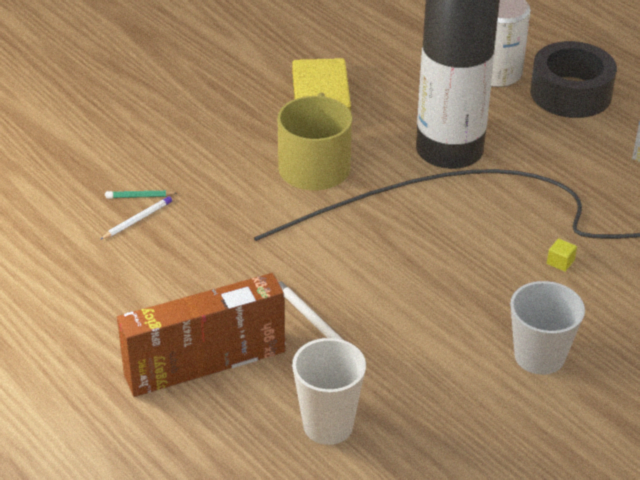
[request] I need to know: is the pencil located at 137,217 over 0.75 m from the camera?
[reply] yes
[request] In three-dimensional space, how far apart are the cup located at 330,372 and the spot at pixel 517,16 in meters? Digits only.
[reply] 0.63
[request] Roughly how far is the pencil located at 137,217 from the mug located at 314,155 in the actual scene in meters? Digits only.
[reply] 0.23
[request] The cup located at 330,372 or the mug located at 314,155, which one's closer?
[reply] cup
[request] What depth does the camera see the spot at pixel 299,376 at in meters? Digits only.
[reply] 1.43
